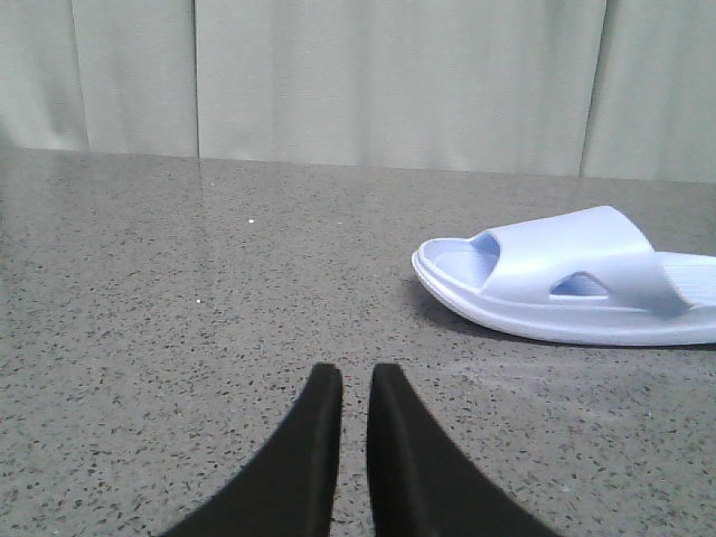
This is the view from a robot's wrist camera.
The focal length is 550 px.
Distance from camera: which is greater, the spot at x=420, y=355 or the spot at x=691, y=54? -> The spot at x=691, y=54 is further.
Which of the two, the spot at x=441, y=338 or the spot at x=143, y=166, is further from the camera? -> The spot at x=143, y=166, I'd say.
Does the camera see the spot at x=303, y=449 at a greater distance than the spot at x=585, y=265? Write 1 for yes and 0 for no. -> 0
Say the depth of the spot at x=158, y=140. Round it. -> 62 cm or so.
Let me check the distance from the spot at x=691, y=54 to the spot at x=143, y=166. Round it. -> Around 60 cm.
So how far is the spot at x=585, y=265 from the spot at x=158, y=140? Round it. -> That's roughly 49 cm.
